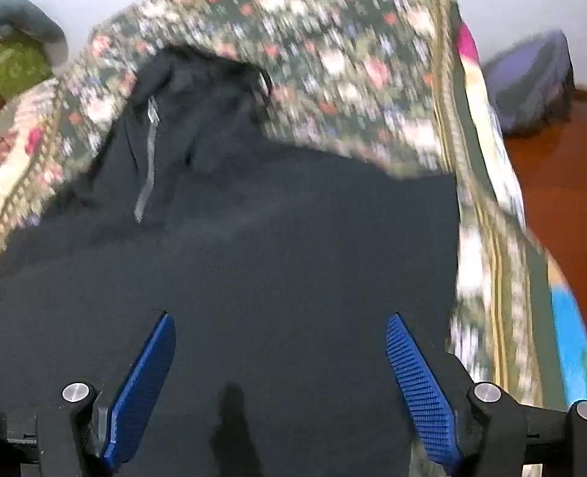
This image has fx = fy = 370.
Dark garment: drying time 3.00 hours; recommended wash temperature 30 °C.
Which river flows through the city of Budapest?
The Danube

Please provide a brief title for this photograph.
Dark garment on floral fabric

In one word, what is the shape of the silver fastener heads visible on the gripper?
Round

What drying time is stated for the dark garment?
3.00 hours

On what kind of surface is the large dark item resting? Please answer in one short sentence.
It is resting on a fabric with a floral pattern.

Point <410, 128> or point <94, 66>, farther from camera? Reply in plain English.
Point <94, 66> is farther.

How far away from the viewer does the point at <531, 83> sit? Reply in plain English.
I'd estimate 1.028 meters.

